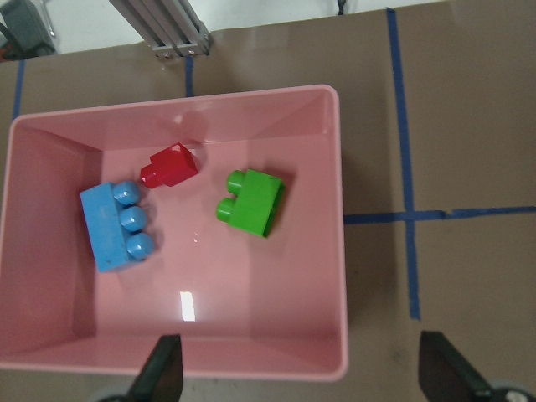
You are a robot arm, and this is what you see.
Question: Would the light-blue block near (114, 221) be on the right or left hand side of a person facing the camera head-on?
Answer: right

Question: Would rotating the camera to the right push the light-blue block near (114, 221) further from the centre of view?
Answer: yes

